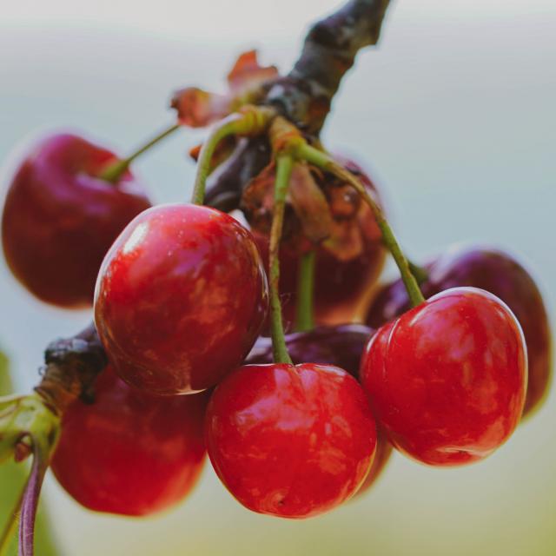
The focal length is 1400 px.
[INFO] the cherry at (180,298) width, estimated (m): 0.023
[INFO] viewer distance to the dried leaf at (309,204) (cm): 19.8
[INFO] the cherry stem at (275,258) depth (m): 0.176
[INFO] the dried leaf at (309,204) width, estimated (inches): 0.2
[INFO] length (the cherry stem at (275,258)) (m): 0.026
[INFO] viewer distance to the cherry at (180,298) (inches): 6.4
